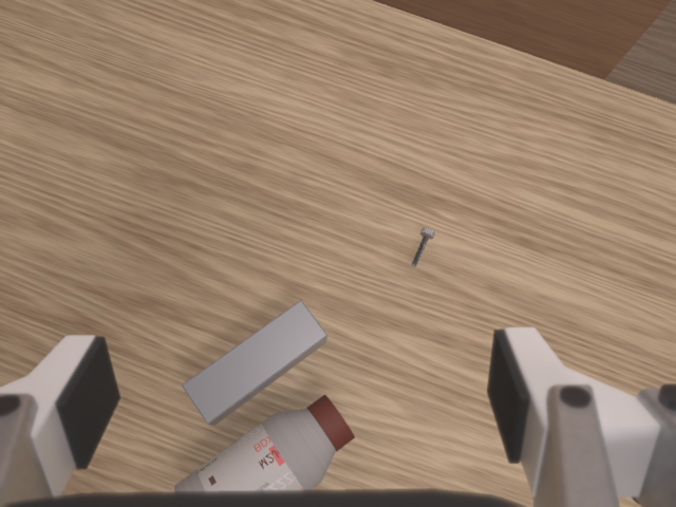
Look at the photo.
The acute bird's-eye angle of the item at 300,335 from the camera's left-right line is 37°.
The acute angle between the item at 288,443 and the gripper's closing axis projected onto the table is 35°.
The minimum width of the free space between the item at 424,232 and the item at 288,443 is 103 mm.
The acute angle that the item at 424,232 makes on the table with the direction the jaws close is 65°.
